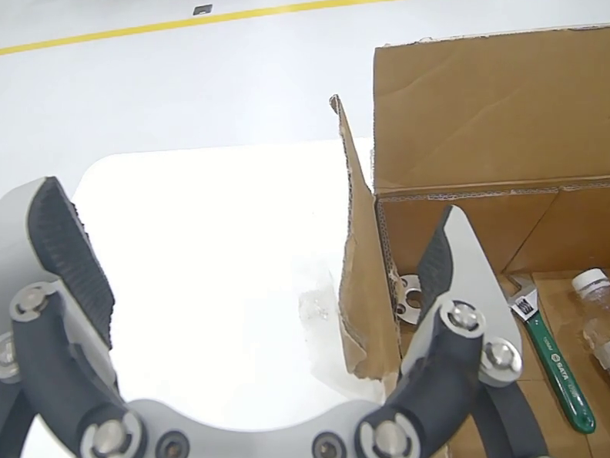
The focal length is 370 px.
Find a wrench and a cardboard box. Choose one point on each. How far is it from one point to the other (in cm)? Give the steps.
Wrench: pixel (522, 301), depth ~ 37.9 cm
Cardboard box: pixel (580, 149), depth ~ 28.1 cm
Gap across the image ~ 15.3 cm
Depth gap = 37.9 - 28.1 = 9.8 cm
Distance = sqrt(gap across the image**2 + depth gap**2) = sqrt(15.3**2 + 9.8**2) = 18.2 cm
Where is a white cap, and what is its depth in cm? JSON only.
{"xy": [591, 279], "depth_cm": 35.1}
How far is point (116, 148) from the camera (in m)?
1.60
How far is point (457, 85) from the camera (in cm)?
27.3
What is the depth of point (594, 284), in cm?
34.7
